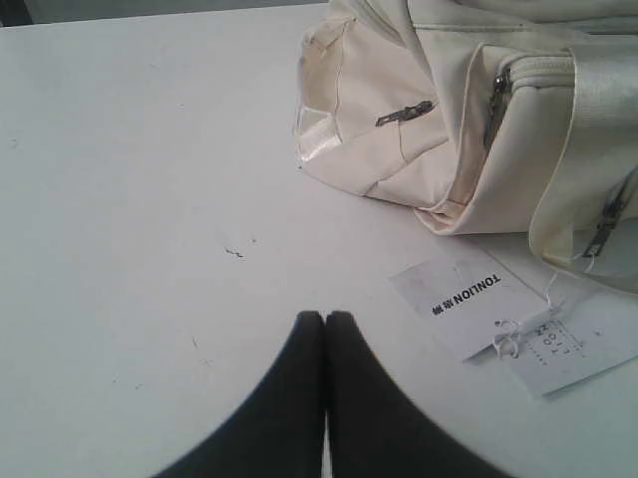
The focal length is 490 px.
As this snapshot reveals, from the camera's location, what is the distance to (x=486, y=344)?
25.9 centimetres

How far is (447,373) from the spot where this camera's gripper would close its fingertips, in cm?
15.0

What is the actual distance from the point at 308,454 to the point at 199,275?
251 millimetres

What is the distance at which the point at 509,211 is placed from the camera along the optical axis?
258mm

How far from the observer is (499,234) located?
0.320 m

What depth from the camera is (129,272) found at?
310mm

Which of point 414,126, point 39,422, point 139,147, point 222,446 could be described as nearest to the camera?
point 222,446

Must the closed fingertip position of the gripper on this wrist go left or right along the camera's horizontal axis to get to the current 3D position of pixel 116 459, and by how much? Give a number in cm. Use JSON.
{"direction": "left", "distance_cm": 9.2}

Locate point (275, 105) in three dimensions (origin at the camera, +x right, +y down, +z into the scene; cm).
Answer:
(-4.0, -10.6, 46.7)

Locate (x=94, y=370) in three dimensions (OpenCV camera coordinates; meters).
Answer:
(-0.116, 0.080, 0.257)

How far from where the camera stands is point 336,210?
345mm

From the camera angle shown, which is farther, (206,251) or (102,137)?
(102,137)

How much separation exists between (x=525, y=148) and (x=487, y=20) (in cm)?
6.1

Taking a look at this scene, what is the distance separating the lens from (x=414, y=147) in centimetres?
29.8

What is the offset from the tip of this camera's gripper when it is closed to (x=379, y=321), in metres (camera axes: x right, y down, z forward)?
(0.032, 0.026, 0.153)

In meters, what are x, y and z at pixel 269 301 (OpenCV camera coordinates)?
(-0.028, 0.049, 0.287)

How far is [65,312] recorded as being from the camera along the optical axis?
11.31 inches

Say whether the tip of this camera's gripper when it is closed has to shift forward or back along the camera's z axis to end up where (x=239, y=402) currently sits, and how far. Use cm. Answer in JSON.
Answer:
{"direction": "forward", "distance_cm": 12.1}

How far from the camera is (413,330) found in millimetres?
268

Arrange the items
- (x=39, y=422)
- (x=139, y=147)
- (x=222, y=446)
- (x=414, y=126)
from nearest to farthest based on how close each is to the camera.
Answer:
(x=222, y=446) → (x=39, y=422) → (x=414, y=126) → (x=139, y=147)

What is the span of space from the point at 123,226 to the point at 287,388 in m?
0.292

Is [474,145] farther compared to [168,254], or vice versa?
[168,254]

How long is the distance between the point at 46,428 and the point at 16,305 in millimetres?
90

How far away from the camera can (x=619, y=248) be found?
0.293 metres

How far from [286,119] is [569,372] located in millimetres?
302

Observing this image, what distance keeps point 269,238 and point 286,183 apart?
61 millimetres

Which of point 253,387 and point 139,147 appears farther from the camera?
point 139,147
